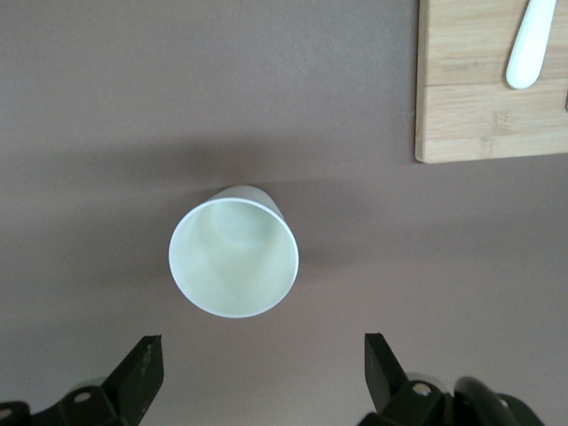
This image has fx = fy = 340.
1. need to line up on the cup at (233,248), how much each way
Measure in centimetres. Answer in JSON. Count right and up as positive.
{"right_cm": -3.0, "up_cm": 2.0}
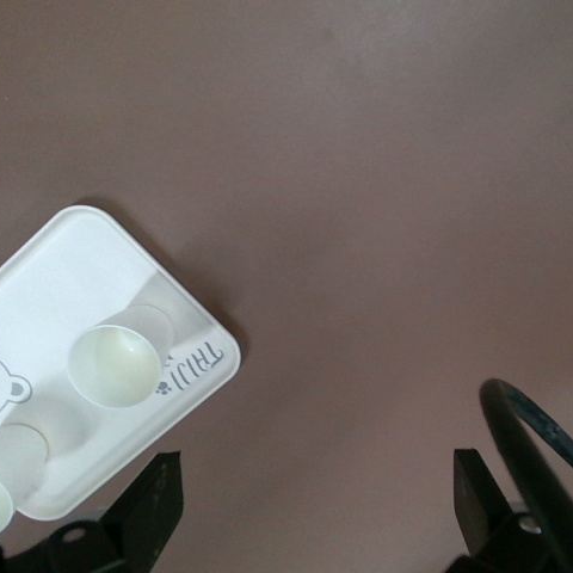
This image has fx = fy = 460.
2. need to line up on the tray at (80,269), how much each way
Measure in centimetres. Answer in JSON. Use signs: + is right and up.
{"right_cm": -23.5, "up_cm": 4.7}
